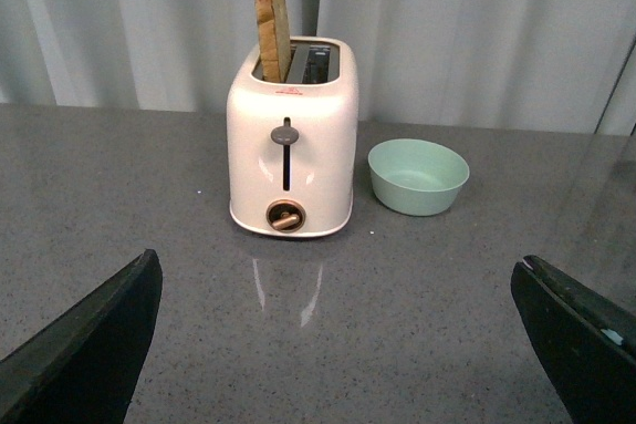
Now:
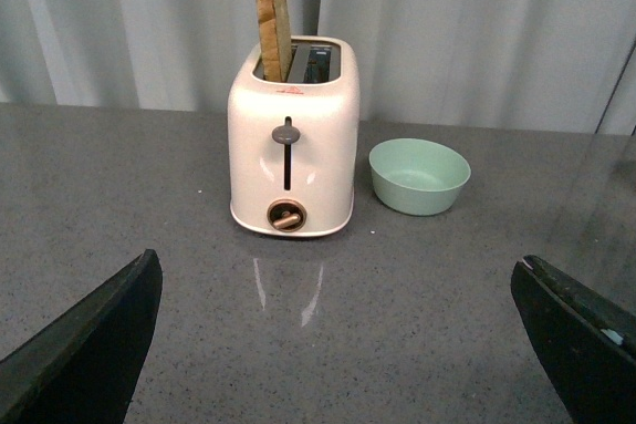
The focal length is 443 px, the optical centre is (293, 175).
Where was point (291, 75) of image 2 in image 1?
[290, 76]
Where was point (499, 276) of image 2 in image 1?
[498, 276]
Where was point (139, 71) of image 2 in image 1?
[139, 72]
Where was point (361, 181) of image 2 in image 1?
[359, 181]
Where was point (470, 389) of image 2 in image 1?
[469, 389]
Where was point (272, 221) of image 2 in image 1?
[271, 222]
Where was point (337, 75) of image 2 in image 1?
[336, 76]
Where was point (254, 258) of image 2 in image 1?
[254, 259]
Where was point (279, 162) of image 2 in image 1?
[278, 162]
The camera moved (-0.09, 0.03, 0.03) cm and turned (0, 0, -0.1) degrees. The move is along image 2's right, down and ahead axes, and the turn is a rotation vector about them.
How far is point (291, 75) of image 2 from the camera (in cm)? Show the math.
Same point in image 1: (290, 76)
Lens distortion: small
Without the rotation = (290, 76) rotated by (0, 0, 0.1) degrees = (290, 76)
Shift in x = 290 − 291 = -1 px, too small to triangulate
Depth by eye ≈ 45.7 cm
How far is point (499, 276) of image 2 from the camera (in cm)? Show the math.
Same point in image 1: (498, 276)
Lens distortion: small
Without the rotation = (498, 276) rotated by (0, 0, 0.1) degrees = (498, 276)
Shift in x = 498 − 499 = -1 px, too small to triangulate
Depth by eye ≈ 43.5 cm
